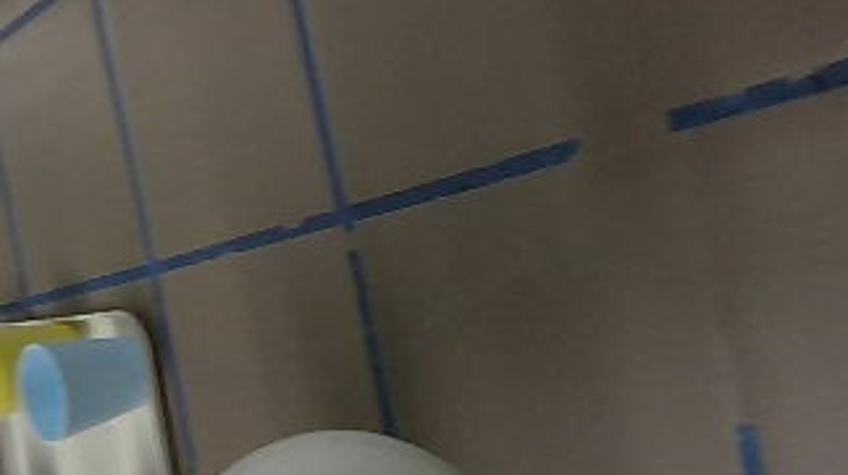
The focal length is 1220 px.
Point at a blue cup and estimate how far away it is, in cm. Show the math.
Position in the image: (80, 384)
Endpoints: (23, 395), (148, 381)
Span in the image = √((148 - 23)² + (395 - 381)²) = 126 px
Physical span ≈ 9.9 cm
Depth = focal length × physical span / span in the image = 1220 × 9.9 / 126 = 95.9 cm
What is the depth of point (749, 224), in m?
0.518
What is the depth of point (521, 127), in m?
0.614
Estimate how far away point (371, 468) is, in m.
0.157
